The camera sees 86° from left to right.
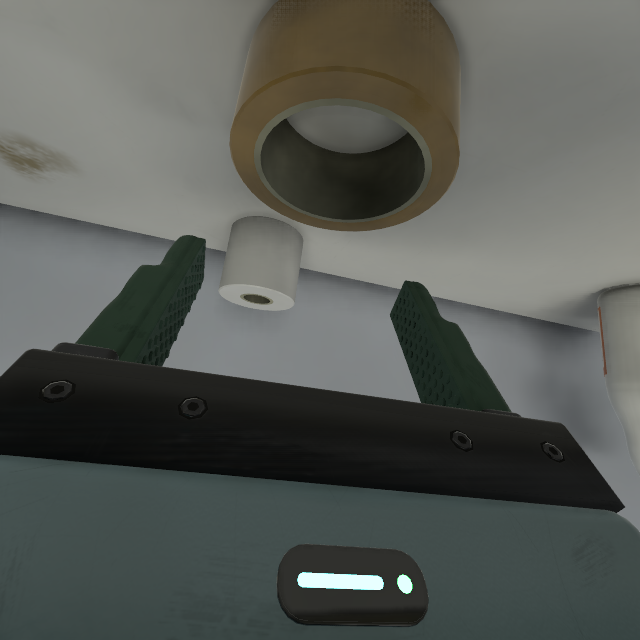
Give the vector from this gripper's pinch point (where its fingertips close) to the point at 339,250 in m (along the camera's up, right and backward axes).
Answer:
(0.050, 0.026, -0.184)

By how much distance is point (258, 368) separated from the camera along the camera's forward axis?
1.194 ft

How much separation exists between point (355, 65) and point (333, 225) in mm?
97

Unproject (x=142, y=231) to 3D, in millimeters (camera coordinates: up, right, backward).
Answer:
(90, -180, -346)

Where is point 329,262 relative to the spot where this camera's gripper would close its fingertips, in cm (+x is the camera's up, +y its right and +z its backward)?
(4.4, 1.7, -21.4)

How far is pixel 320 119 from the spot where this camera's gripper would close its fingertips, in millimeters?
100

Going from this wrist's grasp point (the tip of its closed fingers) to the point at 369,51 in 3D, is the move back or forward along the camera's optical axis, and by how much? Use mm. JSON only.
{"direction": "back", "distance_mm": 38}

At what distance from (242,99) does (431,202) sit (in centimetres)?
9.9

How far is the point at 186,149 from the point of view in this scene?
0.223 meters

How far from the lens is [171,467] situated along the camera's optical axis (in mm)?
49

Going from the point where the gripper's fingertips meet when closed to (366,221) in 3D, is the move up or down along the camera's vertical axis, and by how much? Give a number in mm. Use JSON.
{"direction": "up", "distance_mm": 43}

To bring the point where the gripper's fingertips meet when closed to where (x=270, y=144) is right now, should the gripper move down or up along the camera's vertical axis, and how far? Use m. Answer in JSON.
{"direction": "up", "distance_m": 0.071}

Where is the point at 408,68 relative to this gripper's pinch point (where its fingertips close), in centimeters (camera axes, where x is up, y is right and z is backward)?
(6.8, 3.6, 3.5)

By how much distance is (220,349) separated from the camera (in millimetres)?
358

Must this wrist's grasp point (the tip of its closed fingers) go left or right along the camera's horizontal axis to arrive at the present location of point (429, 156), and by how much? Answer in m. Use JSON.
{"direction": "right", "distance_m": 0.052}

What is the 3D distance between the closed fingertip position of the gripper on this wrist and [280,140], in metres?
0.087

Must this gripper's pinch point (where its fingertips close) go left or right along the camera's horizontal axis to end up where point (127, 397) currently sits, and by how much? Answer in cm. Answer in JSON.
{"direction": "left", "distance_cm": 2.5}

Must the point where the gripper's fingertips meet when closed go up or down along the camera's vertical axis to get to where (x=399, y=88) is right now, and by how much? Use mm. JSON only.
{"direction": "up", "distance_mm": 61}

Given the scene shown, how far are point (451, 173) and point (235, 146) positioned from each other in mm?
96

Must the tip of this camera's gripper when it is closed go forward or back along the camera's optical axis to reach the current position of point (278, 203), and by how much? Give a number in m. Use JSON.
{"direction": "forward", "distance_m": 0.038}
